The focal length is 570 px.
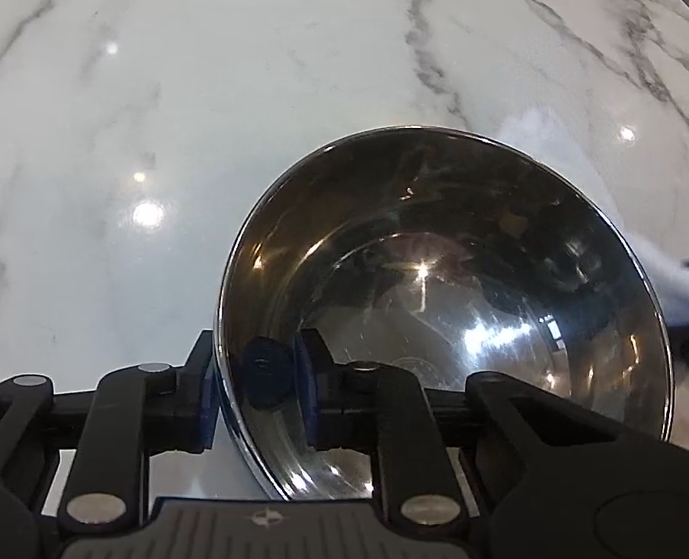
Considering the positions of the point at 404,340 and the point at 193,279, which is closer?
the point at 404,340

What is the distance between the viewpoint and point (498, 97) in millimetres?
301

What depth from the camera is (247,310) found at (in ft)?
0.462

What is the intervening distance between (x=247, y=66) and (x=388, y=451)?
0.232 m

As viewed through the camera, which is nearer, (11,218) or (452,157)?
(452,157)

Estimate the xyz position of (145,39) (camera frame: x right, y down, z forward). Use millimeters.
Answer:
(-100, -121, 257)

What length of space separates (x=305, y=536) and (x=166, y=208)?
17.8 centimetres

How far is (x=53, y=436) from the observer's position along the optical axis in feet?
0.267

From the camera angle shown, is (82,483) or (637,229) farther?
(637,229)

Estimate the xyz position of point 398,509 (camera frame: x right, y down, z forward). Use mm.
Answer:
(7, 28, 66)

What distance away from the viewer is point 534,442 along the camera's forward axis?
77 mm

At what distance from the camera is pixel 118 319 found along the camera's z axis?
189 millimetres

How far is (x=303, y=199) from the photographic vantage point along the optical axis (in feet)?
0.503

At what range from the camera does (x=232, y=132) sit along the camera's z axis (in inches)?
9.50

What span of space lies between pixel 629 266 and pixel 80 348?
182mm

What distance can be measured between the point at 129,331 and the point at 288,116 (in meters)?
0.125

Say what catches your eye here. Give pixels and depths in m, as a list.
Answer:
- white marble table [25,120]: 0.216 m
- towel [688,289]: 0.162 m
- shiny steel bowl [444,311]: 0.189 m

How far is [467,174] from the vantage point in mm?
176
